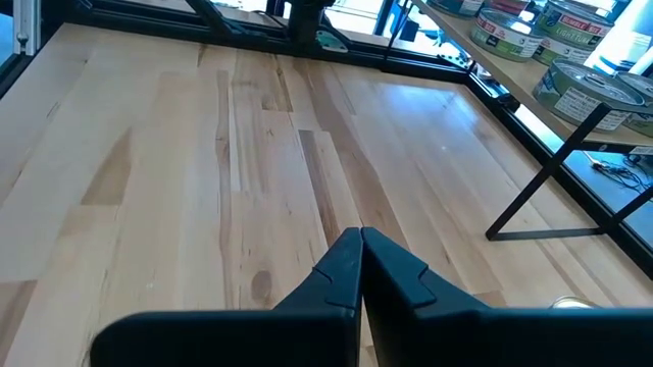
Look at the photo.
[request] Tell me how far into the scene the point at [233, 204] sits, measured from the camera.
[reply] ~0.326 m
[request] Distance of the point at [59, 189] from the lens?
[reply] ~0.288 m
[request] I'm trying to figure out if the point at [134, 98] or the point at [217, 68] is closer to the camera. Which?
[reply] the point at [134, 98]
